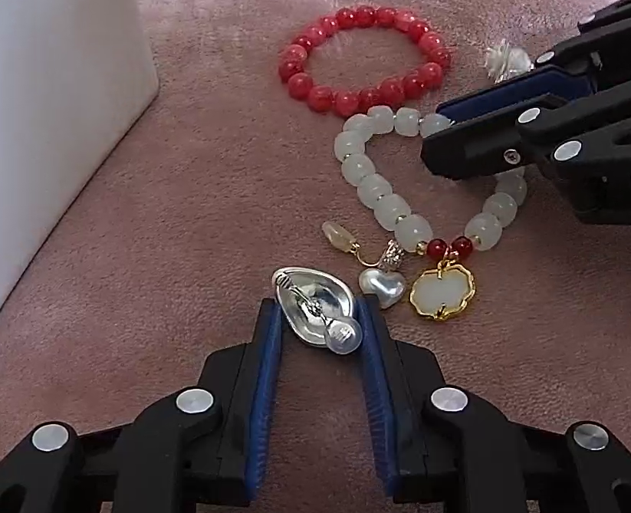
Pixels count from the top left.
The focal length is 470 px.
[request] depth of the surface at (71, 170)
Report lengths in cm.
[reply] I'd estimate 14.9 cm.
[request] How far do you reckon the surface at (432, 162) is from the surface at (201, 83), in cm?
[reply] About 10.1 cm apart.
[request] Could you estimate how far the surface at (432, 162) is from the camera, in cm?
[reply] It's roughly 14.3 cm from the lens.
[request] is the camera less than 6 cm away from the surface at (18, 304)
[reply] nope
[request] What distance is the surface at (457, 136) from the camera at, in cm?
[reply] Depth: 13.5 cm.
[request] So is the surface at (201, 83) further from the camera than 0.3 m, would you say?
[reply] nope
